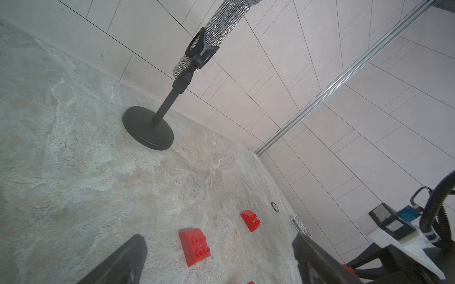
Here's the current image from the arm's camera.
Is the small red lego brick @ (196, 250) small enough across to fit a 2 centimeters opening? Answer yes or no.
no
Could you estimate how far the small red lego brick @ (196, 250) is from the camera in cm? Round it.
Roughly 22 centimeters.
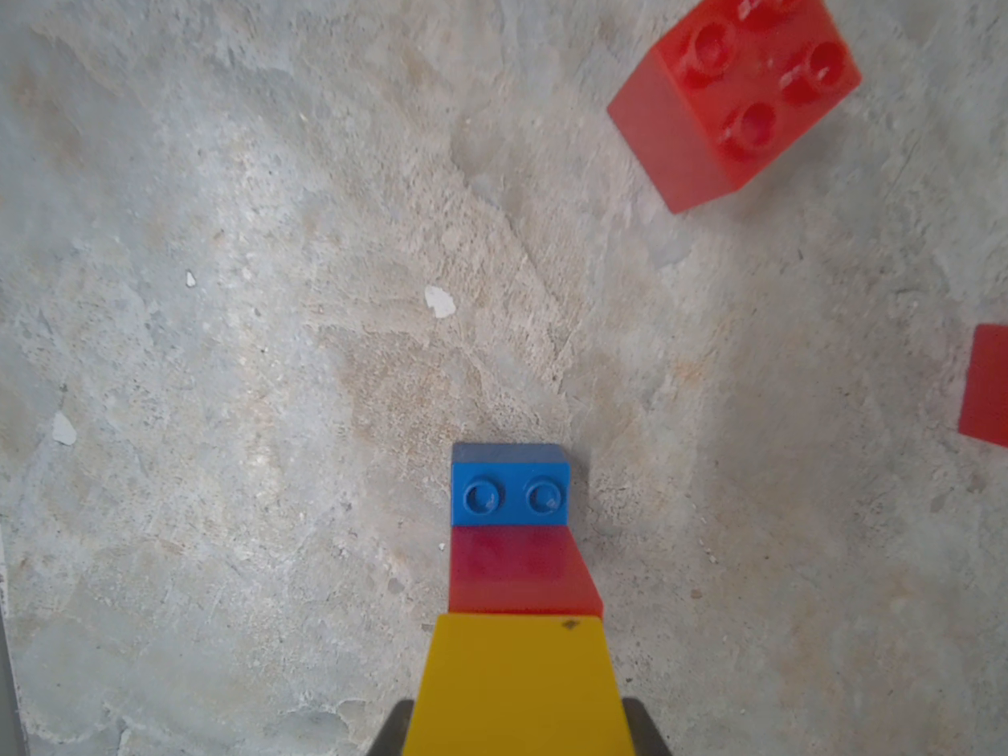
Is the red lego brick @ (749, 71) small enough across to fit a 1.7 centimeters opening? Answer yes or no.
no
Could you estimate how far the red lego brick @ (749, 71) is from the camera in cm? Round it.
Roughly 11 centimeters.
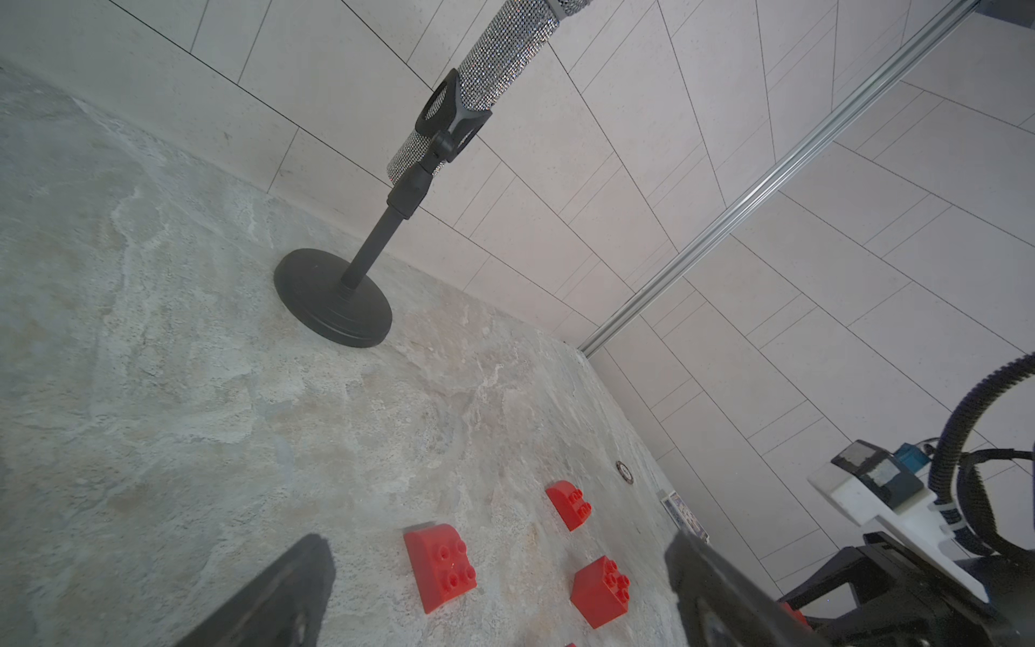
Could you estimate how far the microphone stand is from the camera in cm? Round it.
Roughly 32 centimeters.
